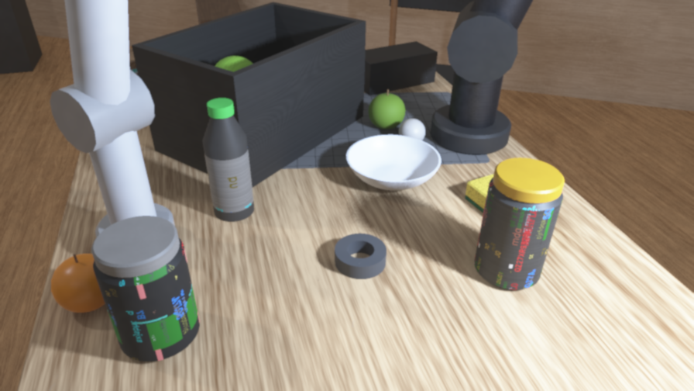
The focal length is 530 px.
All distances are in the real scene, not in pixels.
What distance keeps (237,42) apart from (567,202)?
0.584m

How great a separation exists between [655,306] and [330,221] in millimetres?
385

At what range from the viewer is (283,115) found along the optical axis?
75.7 cm

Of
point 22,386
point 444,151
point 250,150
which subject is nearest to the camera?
point 22,386

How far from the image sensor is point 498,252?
0.562 m

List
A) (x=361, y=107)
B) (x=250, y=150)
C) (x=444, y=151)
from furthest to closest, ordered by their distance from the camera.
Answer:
1. (x=361, y=107)
2. (x=444, y=151)
3. (x=250, y=150)

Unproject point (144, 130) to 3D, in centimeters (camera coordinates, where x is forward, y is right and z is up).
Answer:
(89.8, -34.5, 11.0)

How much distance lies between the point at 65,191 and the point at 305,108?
1.834 metres

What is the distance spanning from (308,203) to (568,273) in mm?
339

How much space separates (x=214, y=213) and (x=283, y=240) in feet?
0.354

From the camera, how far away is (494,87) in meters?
0.804

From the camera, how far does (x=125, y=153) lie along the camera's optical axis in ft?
1.825

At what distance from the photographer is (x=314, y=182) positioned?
30.20 inches

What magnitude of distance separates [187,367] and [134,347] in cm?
5.2

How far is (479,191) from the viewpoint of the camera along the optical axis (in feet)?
2.305

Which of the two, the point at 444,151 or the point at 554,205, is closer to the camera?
the point at 554,205

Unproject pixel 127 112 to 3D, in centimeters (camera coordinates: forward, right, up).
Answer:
(53.4, -22.2, 8.4)

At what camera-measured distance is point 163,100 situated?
760 mm

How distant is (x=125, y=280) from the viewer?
442 millimetres

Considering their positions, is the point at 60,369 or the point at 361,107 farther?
the point at 361,107

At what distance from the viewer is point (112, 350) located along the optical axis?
1.684ft

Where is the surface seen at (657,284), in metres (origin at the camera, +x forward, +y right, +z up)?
(0.598, 0.352, -0.101)

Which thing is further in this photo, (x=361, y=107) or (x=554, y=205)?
(x=361, y=107)
